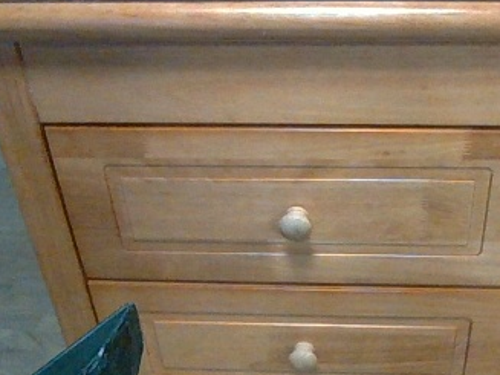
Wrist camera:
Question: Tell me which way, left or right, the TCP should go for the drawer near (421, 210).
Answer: Right.

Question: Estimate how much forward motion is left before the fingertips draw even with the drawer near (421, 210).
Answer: 31.9 centimetres.

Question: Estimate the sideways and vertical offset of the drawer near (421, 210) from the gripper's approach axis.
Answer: 6.0 centimetres to the right / 18.3 centimetres down.

